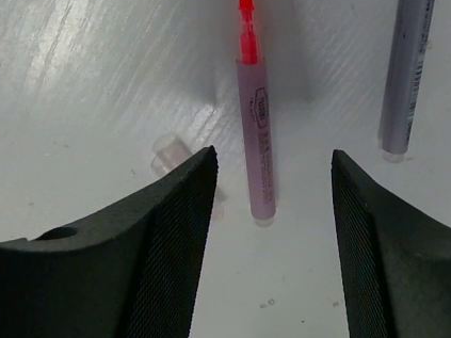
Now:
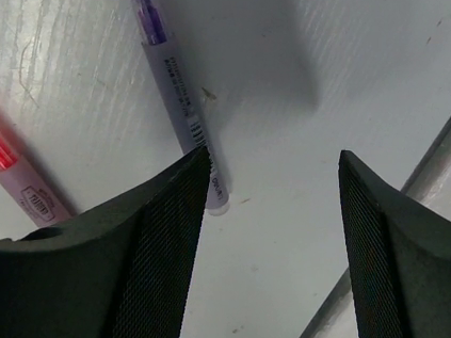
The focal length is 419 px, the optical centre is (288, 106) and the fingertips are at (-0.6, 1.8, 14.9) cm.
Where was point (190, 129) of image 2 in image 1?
[416, 66]
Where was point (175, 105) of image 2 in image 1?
[417, 38]
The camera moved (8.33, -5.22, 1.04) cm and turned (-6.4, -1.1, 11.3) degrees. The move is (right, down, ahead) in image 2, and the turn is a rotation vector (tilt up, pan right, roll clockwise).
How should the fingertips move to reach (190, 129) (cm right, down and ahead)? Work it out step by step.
Match in image 1: (416, 66)
Lens distortion: small
Without the rotation = (416, 66) rotated by (6.4, 1.1, -11.3) degrees = (412, -8)
Shift in x = 412 - 190 = 222 px
Pixels from centre = 412 - 288 = 124 px
Depth = (focal length * move right - pixels from centre * move ahead) / shift = (419 * 8.33 - 124 * 1.04) / 222 = (3490.27 - 128.96) / 222 = 3361.31 / 222 = 15.1 cm
Right of the camera = (x - centre x) * depth / focal length = (190 - 288) * 15.1 / 419 = -3.5 cm
Down from the camera = (y - centre y) * depth / focal length = (129 - 106) * 15.1 / 419 = 0.8 cm
Offset = (right, down, depth) - fingertips = (-3.5, 0.8, 15.1) - (-0.6, 1.8, 14.9) = (-2.9, -1.0, 0.2) cm
Would closing now pinch that exact spot? maybe
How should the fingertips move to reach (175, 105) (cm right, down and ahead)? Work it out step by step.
Match in image 1: (417, 38)
Lens distortion: small
Without the rotation = (417, 38) rotated by (6.4, 1.1, -11.3) degrees = (409, -37)
Shift in x = 409 - 175 = 234 px
Pixels from centre = 409 - 288 = 121 px
Depth = (focal length * move right - pixels from centre * move ahead) / shift = (419 * 8.33 - 121 * 1.04) / 234 = (3490.27 - 125.84) / 234 = 3364.43 / 234 = 14.4 cm
Right of the camera = (x - centre x) * depth / focal length = (175 - 288) * 14.4 / 419 = -3.9 cm
Down from the camera = (y - centre y) * depth / focal length = (105 - 106) * 14.4 / 419 = 0.0 cm
Offset = (right, down, depth) - fingertips = (-3.9, 0.0, 14.4) - (-0.6, 1.8, 14.9) = (-3.3, -1.8, -0.5) cm
Would closing now pinch that exact spot? maybe
